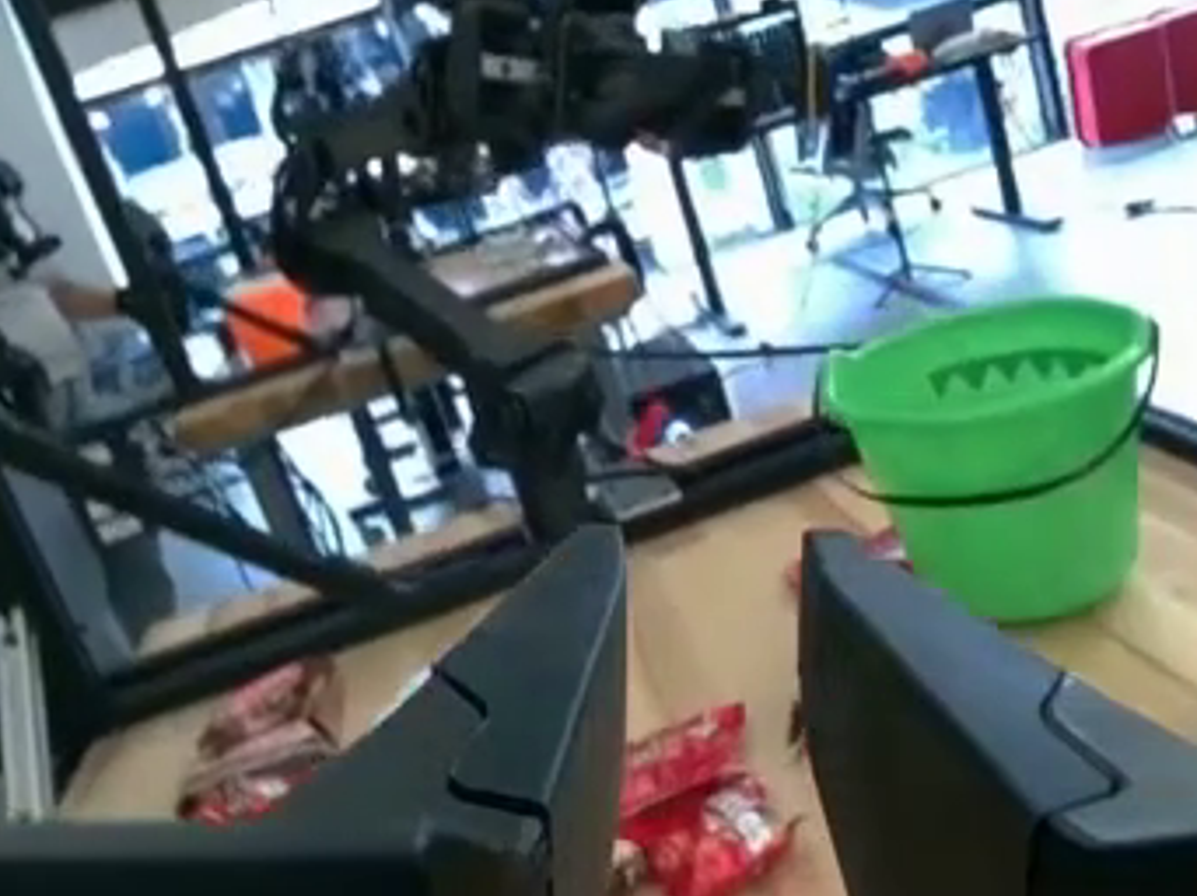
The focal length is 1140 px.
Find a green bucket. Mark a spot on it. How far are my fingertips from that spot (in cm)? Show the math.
Where the fingertips would meet: pixel (739, 593), depth ≈ 10.9 cm
Green bucket: pixel (1041, 523), depth ≈ 53.3 cm
Forward = object depth − fingertip depth = 53.3 − 10.9 = 42.4 cm
Right of the fingertips ≈ 18.3 cm
Down from the fingertips ≈ 4.0 cm
Straight-line distance = √(forward² + right² + down²) = √(42.4² + 18.3² + 4.0²) = 46.4 cm
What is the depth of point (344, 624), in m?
0.804
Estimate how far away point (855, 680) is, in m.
0.087
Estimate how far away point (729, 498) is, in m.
0.834
